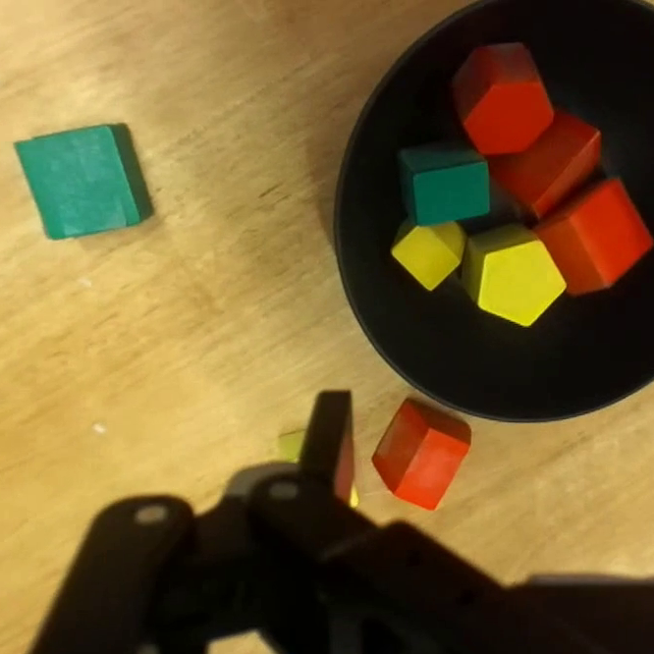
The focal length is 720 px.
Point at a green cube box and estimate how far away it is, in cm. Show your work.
Position in the image: (82, 173)
Opposite edges: (33, 196), (137, 164)
Span in the image = sqrt((137 - 33)^2 + (196 - 164)^2) = 109 px
Physical span ≈ 4.1 cm
Distance from the camera = focal length * physical span / span in the image = 720 * 4.1 / 109 = 27.1 cm
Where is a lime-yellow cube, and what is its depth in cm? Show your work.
Position in the image: (515, 283)
Opposite edges: (483, 233), (538, 317)
Span in the image = sqrt((538 - 483)^2 + (317 - 233)^2) = 100 px
Physical span ≈ 4.5 cm
Distance from the camera = focal length * physical span / span in the image = 720 * 4.5 / 100 = 32.4 cm
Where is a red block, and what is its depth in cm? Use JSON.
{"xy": [423, 448], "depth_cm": 34.5}
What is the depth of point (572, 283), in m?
0.329
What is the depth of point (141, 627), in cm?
8.4
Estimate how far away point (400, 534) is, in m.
0.095
